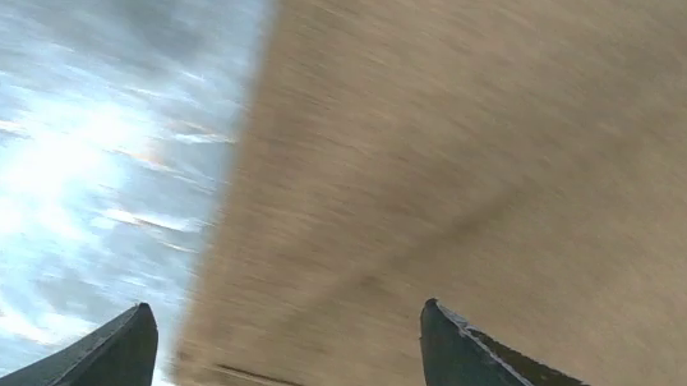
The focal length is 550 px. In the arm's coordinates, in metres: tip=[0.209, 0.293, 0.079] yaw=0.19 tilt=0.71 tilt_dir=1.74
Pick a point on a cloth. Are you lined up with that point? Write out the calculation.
Cloth: at (538, 151)
Spot straight below the gripper: (286, 264)
Offset right in the image ≈ 0.097 m
Offset up in the image ≈ 0.044 m
Image right, in the arm's axes = (cos(yaw), sin(yaw)) = (cos(0.19), sin(0.19)) = (0.982, 0.189)
Image up, in the arm's axes = (-sin(yaw), cos(yaw)) = (-0.189, 0.982)
Move = offset right · image right + offset up · image up = 0.097 · (0.982, 0.189) + 0.044 · (-0.189, 0.982) = (0.087, 0.062) m
New position = tip + move = (0.209, 0.293) + (0.087, 0.062) = (0.296, 0.355) m
Distance to move = √(0.087² + 0.062²) = 0.107 m
Lined up (within 0.02 m)? 0.107 ≥ 0.02, so no
